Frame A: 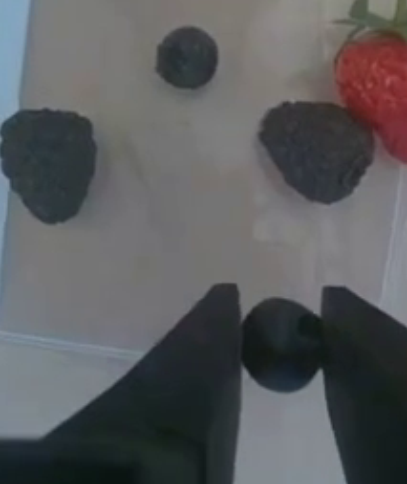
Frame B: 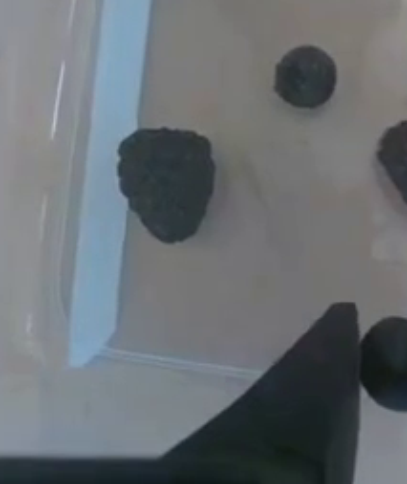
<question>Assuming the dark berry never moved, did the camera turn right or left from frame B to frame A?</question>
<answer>right</answer>
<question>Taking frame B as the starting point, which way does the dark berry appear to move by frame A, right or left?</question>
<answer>left</answer>
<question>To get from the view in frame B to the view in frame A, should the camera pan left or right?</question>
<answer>right</answer>
